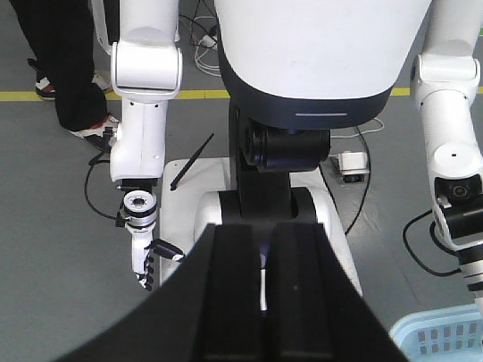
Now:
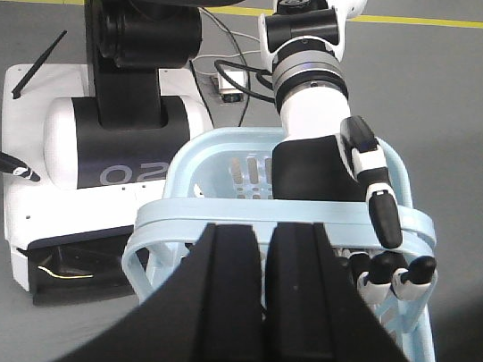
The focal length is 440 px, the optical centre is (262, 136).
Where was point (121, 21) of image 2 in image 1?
[265, 136]
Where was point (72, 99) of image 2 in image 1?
[219, 193]
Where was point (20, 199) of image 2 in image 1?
hidden
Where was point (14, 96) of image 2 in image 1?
[171, 188]
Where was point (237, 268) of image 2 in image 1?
on the gripper
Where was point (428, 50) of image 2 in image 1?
out of view
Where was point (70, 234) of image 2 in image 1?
hidden
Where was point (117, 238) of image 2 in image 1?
hidden
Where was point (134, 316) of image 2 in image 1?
on the gripper
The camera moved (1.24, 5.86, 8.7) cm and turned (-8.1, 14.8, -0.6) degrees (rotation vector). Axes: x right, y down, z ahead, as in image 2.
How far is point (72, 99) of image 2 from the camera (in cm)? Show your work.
Match in image 1: (219, 193)
Lens distortion: small
Corrected for the turn = (219, 193) rotated by (8.1, -14.8, 0.6) degrees = (99, 131)
Shift in y = 131 - 99 = 32 px
Pixels from centre = 131 - 136 = -5 px
Depth = (focal length * move down - pixels from centre * move ahead) / shift = (440 * 5.86 - (-5) * 8.7) / 32 = (2578.4 - (-43.5)) / 32 = 2621.9 / 32 = 81.9 cm
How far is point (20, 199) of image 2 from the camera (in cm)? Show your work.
Match in image 1: hidden, so can't triangulate
Estimated depth ~ 79.7 cm
